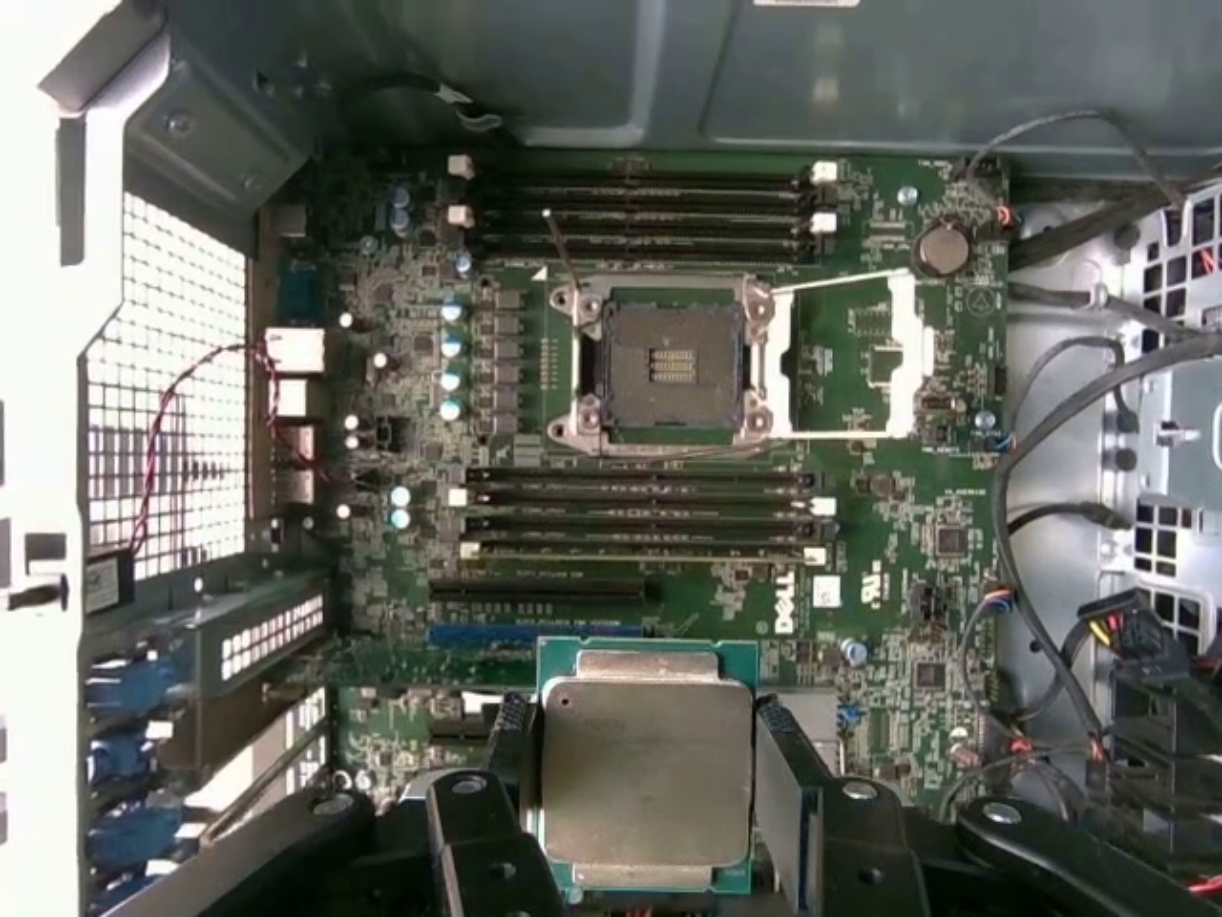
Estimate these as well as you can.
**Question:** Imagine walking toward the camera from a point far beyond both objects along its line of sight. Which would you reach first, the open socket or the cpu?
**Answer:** The open socket.

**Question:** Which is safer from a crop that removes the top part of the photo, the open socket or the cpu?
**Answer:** The cpu.

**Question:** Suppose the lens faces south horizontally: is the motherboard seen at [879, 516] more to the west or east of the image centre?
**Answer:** West.

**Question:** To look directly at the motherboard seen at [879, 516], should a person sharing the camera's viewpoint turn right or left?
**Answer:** Right.

